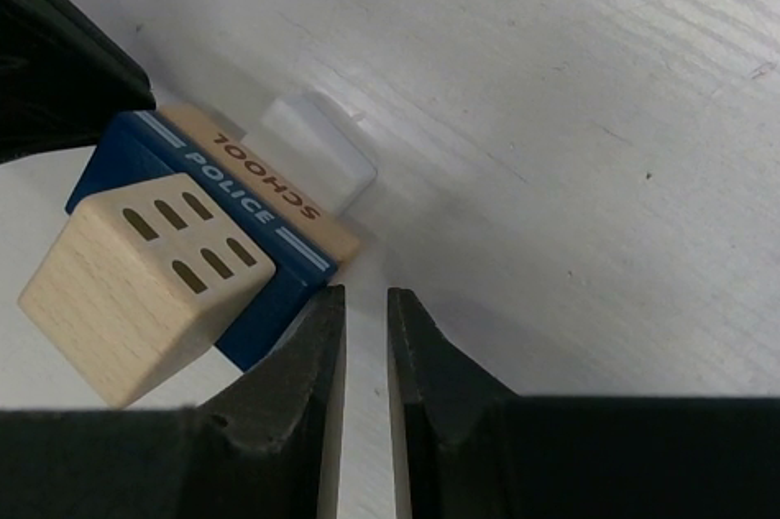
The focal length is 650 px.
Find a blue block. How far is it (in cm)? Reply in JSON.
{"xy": [142, 150], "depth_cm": 13.7}
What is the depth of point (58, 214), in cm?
20.5
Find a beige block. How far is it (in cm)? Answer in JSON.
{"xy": [150, 270], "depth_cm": 10.7}
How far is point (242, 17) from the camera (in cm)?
17.2
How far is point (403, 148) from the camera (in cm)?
16.5
